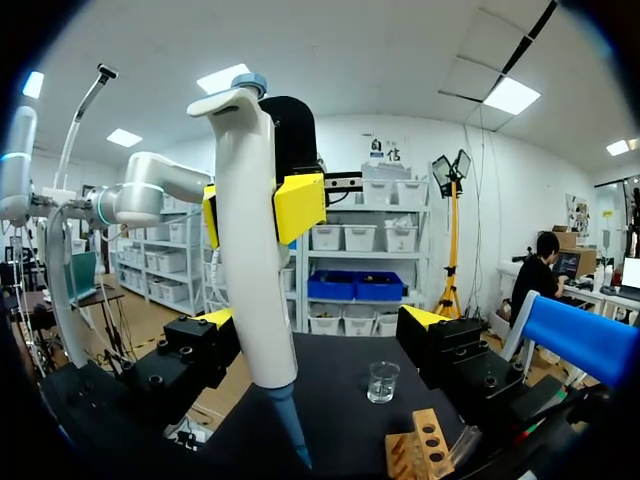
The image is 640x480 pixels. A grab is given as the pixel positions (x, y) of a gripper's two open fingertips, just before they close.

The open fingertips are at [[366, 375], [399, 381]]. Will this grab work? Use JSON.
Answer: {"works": true}

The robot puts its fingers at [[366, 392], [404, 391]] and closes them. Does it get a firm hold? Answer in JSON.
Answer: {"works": false, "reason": "slips"}

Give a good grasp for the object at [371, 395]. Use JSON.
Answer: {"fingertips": [[362, 378], [401, 382]]}

